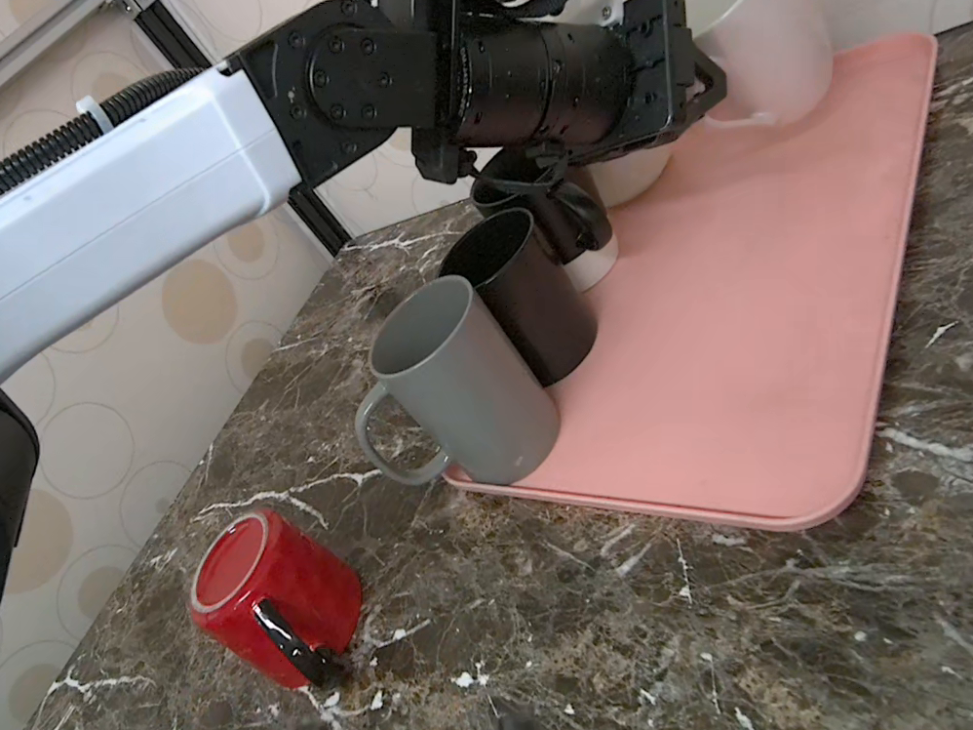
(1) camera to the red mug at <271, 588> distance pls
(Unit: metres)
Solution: 0.407 m
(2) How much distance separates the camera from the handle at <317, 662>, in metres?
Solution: 0.399 m
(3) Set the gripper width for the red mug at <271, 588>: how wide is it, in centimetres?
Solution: 11.2 cm
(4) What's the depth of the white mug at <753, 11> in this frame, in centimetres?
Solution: 37.9 cm
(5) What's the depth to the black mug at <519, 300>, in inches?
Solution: 17.0 in
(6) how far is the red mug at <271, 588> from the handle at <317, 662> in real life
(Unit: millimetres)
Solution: 50 mm
